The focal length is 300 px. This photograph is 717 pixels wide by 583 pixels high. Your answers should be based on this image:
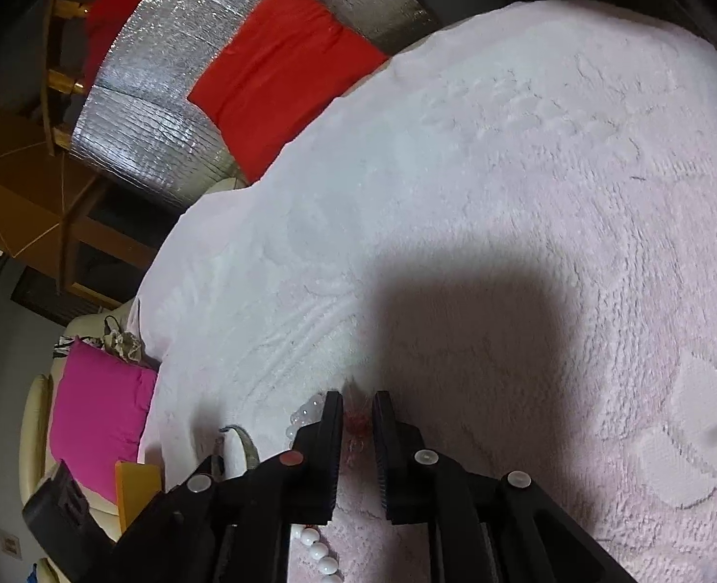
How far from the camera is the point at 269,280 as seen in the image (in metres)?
0.25

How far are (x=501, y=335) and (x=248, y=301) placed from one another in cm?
22.4

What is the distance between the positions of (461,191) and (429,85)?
6.02 inches

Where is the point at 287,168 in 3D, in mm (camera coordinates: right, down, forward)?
(-91, -161, 364)

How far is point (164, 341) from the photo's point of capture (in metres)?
0.58

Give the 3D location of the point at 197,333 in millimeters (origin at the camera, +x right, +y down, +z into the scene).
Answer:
(-215, 52, 359)

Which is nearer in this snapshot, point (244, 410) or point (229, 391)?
point (244, 410)

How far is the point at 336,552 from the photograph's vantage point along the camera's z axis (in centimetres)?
10.2

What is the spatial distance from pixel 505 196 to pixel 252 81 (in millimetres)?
645

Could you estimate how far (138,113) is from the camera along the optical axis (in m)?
0.60

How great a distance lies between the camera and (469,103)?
0.561ft

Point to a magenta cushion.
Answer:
(99, 407)

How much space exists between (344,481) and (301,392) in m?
0.06

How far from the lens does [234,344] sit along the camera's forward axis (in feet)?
0.82

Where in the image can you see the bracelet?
(357, 422)

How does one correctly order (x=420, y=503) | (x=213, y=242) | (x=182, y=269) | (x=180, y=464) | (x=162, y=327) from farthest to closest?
(x=162, y=327)
(x=182, y=269)
(x=213, y=242)
(x=180, y=464)
(x=420, y=503)

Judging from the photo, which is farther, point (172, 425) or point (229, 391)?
point (172, 425)

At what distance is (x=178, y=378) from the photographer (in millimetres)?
363

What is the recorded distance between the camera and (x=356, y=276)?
6.68 inches
